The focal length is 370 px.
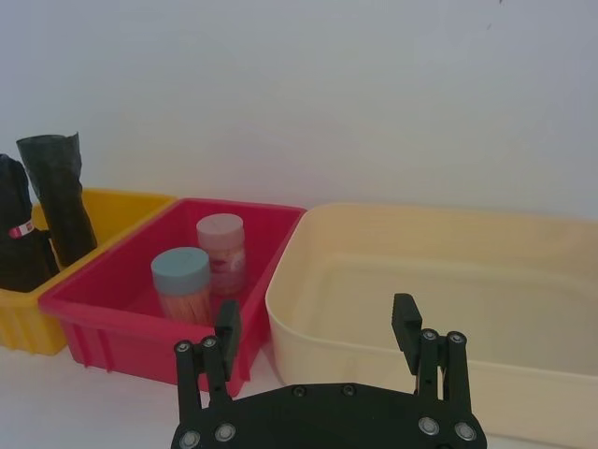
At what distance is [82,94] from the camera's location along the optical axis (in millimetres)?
546

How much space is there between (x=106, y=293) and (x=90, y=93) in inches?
13.30

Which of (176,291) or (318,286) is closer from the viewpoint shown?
(176,291)

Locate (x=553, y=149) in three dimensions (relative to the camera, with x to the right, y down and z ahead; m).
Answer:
(0.289, -0.086, 0.416)

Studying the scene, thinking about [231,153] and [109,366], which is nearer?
[109,366]

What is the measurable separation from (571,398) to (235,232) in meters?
0.304

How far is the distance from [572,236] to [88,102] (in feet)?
2.224

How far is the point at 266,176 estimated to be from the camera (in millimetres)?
546

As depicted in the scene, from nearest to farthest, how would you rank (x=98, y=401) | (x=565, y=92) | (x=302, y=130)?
(x=98, y=401)
(x=565, y=92)
(x=302, y=130)

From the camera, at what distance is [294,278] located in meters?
0.390

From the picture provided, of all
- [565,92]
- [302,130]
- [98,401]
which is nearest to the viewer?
[98,401]

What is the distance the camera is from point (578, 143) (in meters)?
0.405

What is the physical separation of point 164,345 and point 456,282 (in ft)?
1.059

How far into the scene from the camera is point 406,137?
1.515 ft

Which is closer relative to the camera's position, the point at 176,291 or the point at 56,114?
the point at 176,291

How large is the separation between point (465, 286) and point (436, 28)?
0.288 m

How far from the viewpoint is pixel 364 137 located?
478mm

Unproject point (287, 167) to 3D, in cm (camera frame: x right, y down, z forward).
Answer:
(-2.0, -8.2, 53.2)

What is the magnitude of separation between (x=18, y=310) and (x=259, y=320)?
207mm

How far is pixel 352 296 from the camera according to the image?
414mm

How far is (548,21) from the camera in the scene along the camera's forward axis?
36.1 centimetres

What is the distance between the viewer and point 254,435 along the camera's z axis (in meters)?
0.099

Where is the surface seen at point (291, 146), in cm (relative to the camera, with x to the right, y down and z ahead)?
(-1.2, -10.9, 51.5)
